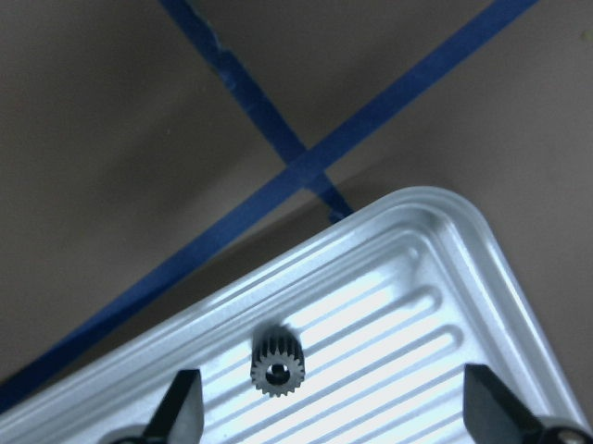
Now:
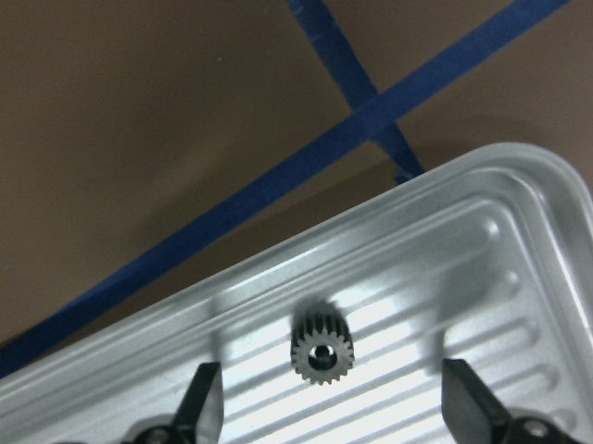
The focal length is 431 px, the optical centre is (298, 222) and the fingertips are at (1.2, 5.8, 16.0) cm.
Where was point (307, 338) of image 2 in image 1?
[262, 359]
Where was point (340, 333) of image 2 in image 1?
[291, 352]
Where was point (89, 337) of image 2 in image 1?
[75, 373]
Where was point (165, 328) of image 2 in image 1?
[142, 359]
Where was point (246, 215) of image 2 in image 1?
[203, 258]
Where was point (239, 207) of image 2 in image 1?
[196, 252]
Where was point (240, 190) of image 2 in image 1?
[196, 237]
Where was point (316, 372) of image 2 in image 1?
[273, 387]
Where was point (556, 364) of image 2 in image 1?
[481, 361]
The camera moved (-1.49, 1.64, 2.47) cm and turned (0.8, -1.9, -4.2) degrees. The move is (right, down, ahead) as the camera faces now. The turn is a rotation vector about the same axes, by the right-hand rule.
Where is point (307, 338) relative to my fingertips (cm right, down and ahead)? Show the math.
In image 1: (262, 359)
Lens distortion: small
Corrected for the turn = (262, 359) rotated by (-0.8, 1.9, 4.2) degrees = (266, 363)
Parallax in x = 266 - 307 = -41 px
Pixels from centre = 266 - 298 = -32 px
Depth = (focal length * move right - pixels from centre * move ahead) / parallax = (431 * (-1.49) - (-32) * 2.47) / (-41) = (-642.19 - (-79.04)) / (-41) = -563.15 / (-41) = 13.7 cm
Right of the camera = (x - centre x) * depth / focal length = (307 - 298) * 13.7 / 431 = 0.3 cm
Down from the camera = (y - centre y) * depth / focal length = (338 - 222) * 13.7 / 431 = 3.7 cm
From the fingertips = (right, down, depth) - fingertips = (0.3, 3.7, 13.7) - (1.2, 5.8, 16.0) = (-0.9, -2.1, -2.3) cm
Is that point where the fingertips would close? no
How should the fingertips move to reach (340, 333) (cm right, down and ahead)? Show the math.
In image 1: (291, 352)
Lens distortion: small
Corrected for the turn = (291, 352) rotated by (-0.8, 1.9, 4.2) degrees = (296, 358)
Parallax in x = 296 - 340 = -44 px
Pixels from centre = 296 - 298 = -2 px
Depth = (focal length * move right - pixels from centre * move ahead) / parallax = (431 * (-1.49) - (-2) * 2.47) / (-44) = (-642.19 - (-4.94)) / (-44) = -637.25 / (-44) = 14.5 cm
Right of the camera = (x - centre x) * depth / focal length = (340 - 298) * 14.5 / 431 = 1.4 cm
Down from the camera = (y - centre y) * depth / focal length = (333 - 222) * 14.5 / 431 = 3.7 cm
From the fingertips = (right, down, depth) - fingertips = (1.4, 3.7, 14.5) - (1.2, 5.8, 16.0) = (0.2, -2.1, -1.5) cm
Is that point where the fingertips would close? no
